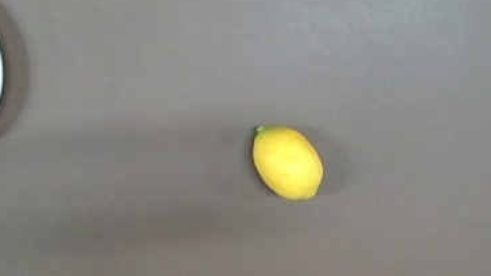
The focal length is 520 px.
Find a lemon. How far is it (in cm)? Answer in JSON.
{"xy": [287, 160], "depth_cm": 52.6}
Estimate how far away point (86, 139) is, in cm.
59.1
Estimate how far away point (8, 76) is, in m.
0.58
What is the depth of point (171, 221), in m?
0.61
